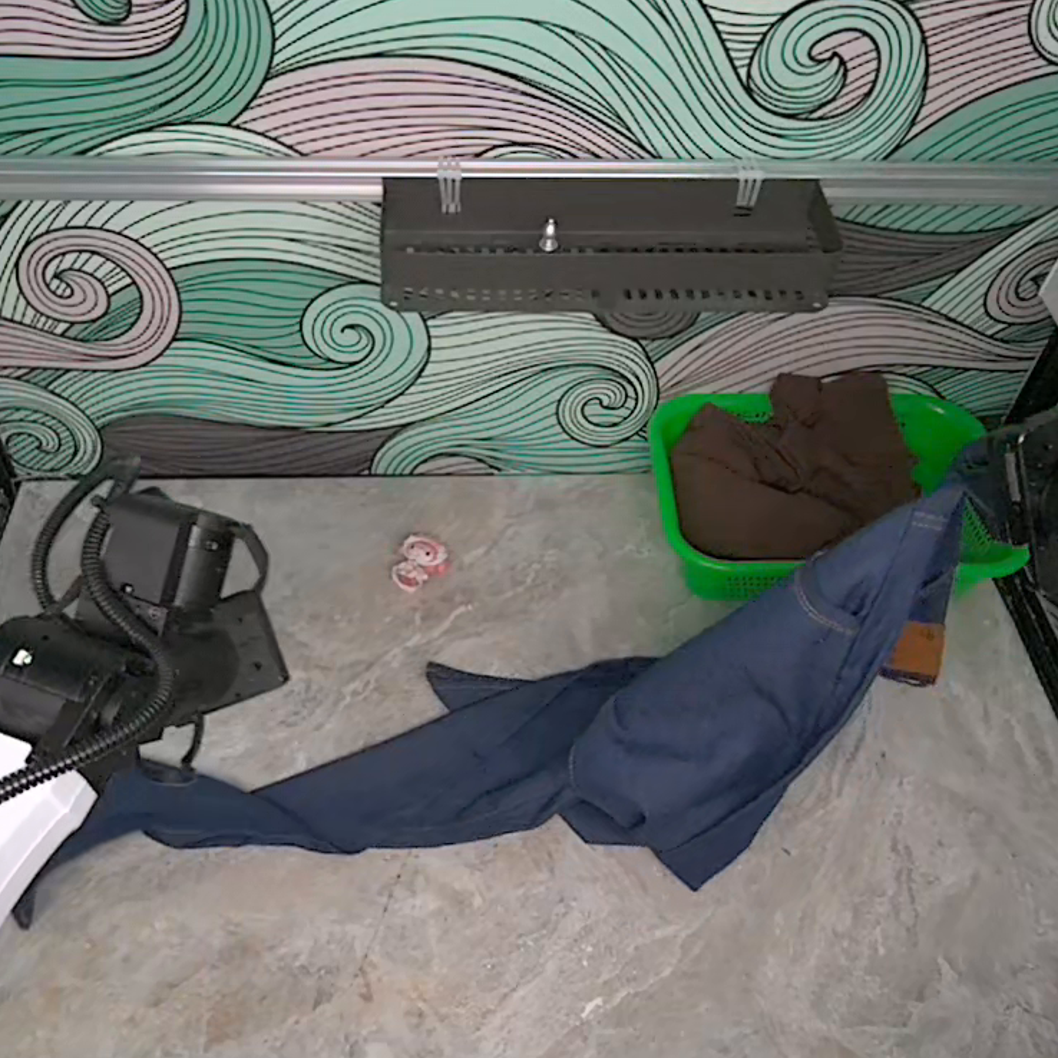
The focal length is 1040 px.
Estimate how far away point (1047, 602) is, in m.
1.196
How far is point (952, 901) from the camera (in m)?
0.916
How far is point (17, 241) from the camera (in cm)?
105.5
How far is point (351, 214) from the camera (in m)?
1.033
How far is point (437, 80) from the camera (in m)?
0.911
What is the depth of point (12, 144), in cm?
97.7
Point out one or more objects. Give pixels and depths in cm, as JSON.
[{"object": "small pink white toy", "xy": [419, 556], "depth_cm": 113.3}, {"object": "horizontal aluminium back rail", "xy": [807, 175], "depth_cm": 97.9}, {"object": "brown folded trousers", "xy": [727, 452], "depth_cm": 115.9}]
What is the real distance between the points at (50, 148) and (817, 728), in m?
0.854
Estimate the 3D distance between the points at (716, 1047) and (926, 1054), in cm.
16.8
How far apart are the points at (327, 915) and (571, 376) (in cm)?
64.6
